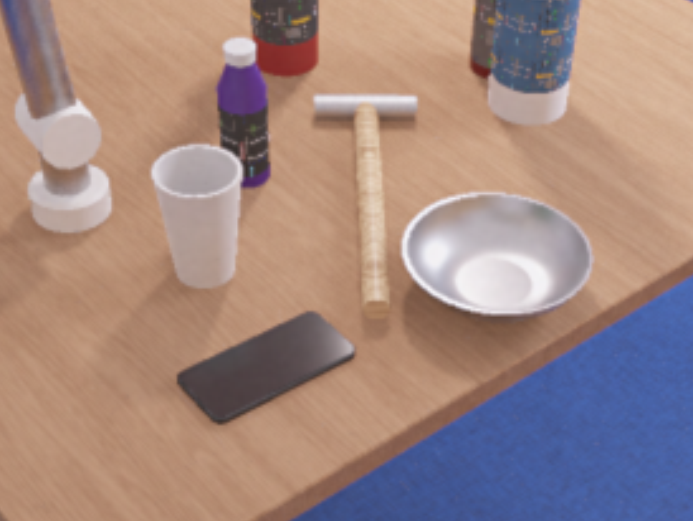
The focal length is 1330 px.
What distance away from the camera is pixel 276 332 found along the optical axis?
1.196 meters

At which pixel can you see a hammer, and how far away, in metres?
(370, 183), 1.341 metres

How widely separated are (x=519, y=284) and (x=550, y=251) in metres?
0.050

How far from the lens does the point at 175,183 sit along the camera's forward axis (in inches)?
48.82

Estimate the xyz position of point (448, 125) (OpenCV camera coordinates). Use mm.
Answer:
(113, -148, 1468)

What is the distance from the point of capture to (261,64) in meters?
1.540

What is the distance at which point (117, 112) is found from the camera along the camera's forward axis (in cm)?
147.7

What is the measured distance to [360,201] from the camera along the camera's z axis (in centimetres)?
132.8

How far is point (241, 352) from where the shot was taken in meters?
1.175

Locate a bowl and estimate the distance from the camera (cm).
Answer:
(496,256), 128.8 cm

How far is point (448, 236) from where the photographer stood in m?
1.291

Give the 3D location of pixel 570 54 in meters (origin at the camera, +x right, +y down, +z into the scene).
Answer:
(0.241, -0.221, 1.437)

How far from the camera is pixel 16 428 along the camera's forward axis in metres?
1.115
